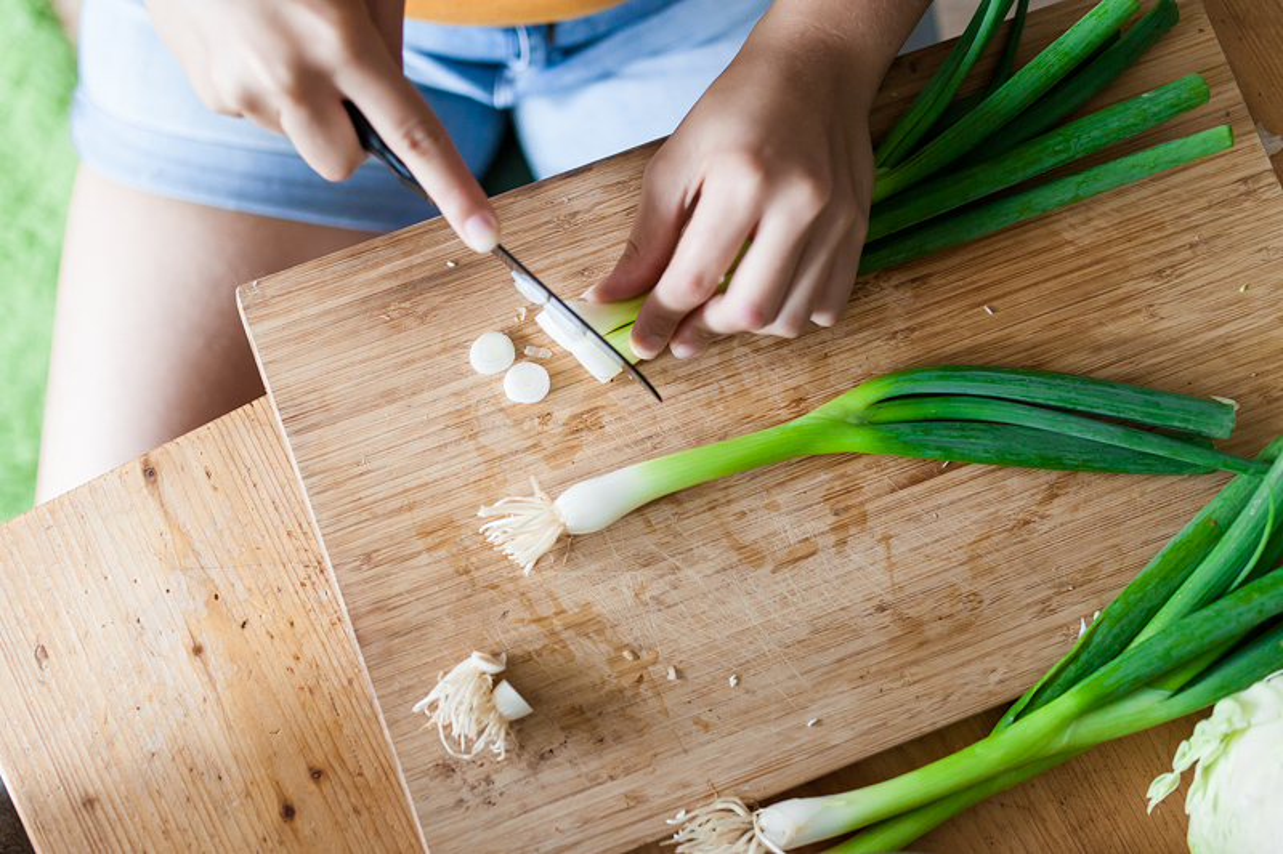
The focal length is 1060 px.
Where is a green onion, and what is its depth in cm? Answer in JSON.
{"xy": [905, 430], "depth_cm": 44.3}
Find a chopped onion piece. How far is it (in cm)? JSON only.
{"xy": [578, 345], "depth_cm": 44.5}
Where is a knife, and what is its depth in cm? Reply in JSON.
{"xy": [497, 252], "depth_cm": 39.5}
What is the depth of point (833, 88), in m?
0.429
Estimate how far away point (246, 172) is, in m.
0.480
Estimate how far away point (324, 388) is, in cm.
44.8
